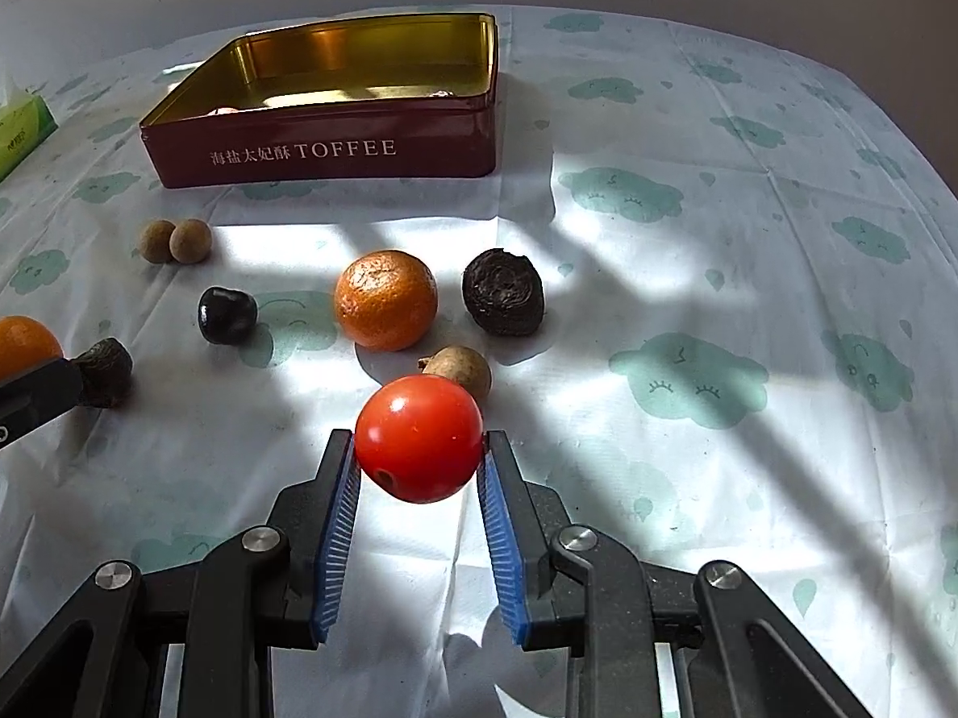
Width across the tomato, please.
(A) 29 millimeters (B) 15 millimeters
A
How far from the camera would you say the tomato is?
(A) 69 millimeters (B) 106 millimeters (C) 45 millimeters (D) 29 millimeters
B
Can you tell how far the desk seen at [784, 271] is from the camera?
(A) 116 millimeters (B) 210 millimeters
B
